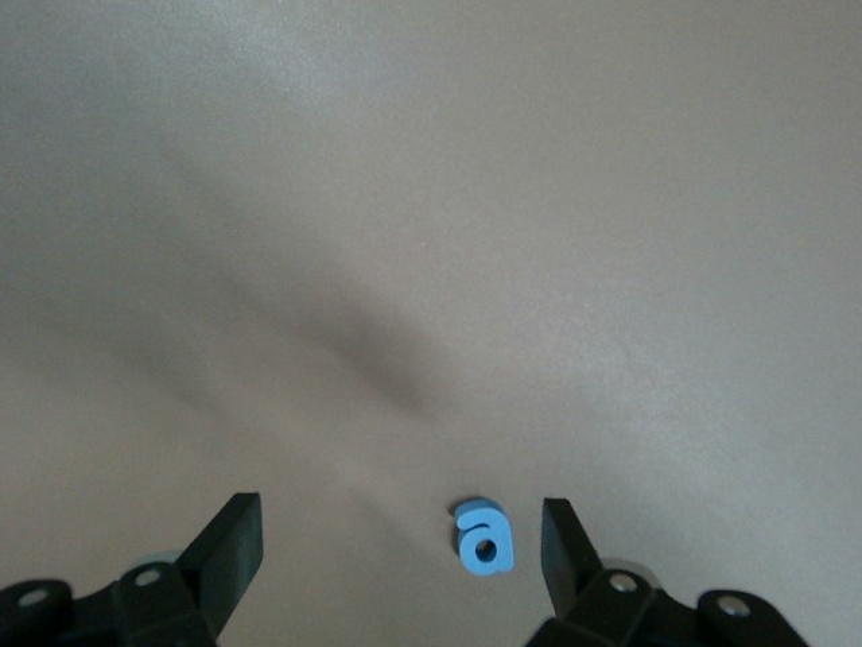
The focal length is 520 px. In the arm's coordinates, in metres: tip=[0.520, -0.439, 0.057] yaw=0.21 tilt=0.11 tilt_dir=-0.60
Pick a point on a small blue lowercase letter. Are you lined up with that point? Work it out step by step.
Small blue lowercase letter: pixel (482, 539)
Spot straight below the gripper: (400, 448)
Error right in the picture: about 0.035 m
Error up in the picture: about -0.041 m
Picture right, in the arm's axes = (cos(yaw), sin(yaw)) = (cos(0.21), sin(0.21)) = (0.978, 0.208)
Picture up, in the arm's axes = (-sin(yaw), cos(yaw)) = (-0.208, 0.978)
Move = error right * picture right + error up * picture up = 0.035 * (0.978, 0.208) + (-0.041) * (-0.208, 0.978) = (0.043, -0.033) m
Goal = tip + move = (0.520, -0.439) + (0.043, -0.033) = (0.563, -0.472) m
Distance to move = sqrt(0.043^2 + (-0.033)^2) = 0.054 m
Lined up (within 0.02 m)? 0.054 >= 0.02, so no
